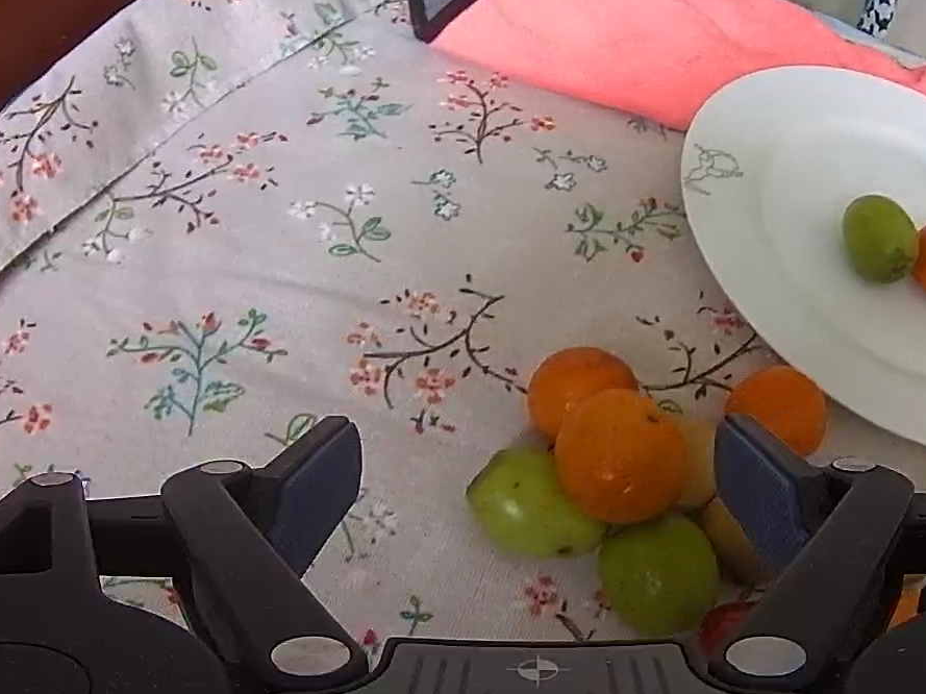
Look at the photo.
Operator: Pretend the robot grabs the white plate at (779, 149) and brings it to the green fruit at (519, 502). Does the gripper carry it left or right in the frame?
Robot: left
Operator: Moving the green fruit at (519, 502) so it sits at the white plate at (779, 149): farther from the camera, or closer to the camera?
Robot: farther
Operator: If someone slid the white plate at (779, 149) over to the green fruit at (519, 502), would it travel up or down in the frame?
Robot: down
